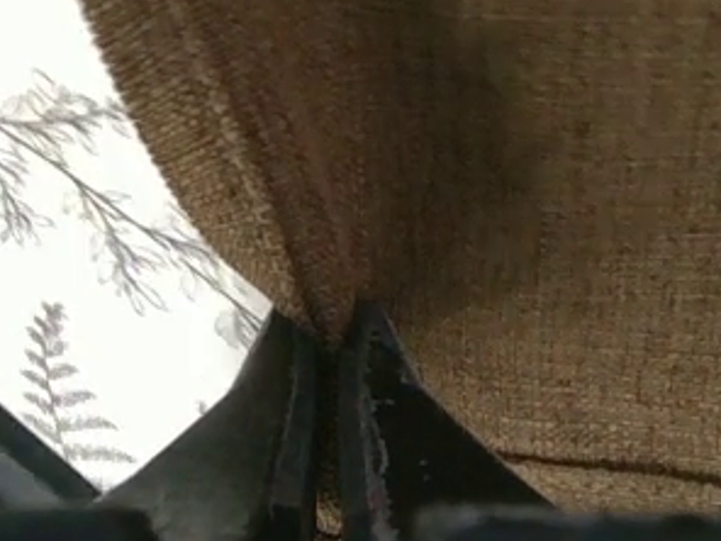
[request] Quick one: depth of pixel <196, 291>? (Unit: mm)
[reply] I'd estimate 160 millimeters.
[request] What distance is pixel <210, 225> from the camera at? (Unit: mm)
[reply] Roughly 143 millimeters.
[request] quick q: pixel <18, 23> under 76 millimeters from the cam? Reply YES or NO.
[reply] NO.
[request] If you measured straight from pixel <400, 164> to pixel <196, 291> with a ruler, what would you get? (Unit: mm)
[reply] The distance is about 44 millimeters.
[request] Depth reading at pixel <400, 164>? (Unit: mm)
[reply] Maybe 133 millimeters.
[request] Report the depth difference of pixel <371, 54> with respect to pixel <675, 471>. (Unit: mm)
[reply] That's about -24 millimeters.
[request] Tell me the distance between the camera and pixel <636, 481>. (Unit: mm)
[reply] Roughly 153 millimeters.
